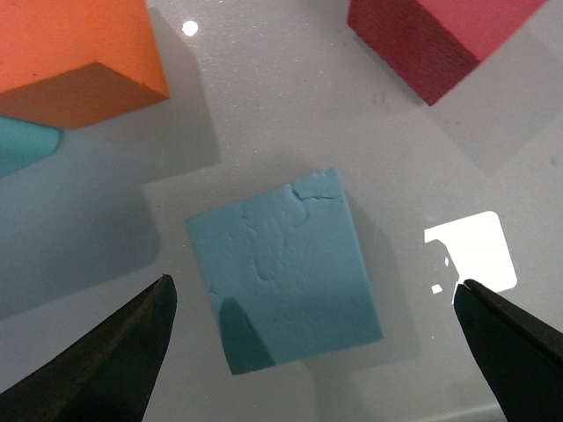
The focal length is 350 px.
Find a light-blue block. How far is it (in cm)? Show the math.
Pixel: (282, 263)
Opposite edges: (261, 193), (308, 356)
Span in the image = sqrt((308 - 261)^2 + (356 - 193)^2) = 170 px
Real span: about 5.9 cm
Distance = focal length * real span / span in the image = 350 * 5.9 / 170 = 12.1 cm
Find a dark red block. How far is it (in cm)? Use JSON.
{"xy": [440, 34], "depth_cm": 12.0}
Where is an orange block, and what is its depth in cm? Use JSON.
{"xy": [70, 44], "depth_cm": 13.1}
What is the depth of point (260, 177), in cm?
19.0
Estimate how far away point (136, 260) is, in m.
0.201
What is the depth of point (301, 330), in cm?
12.2
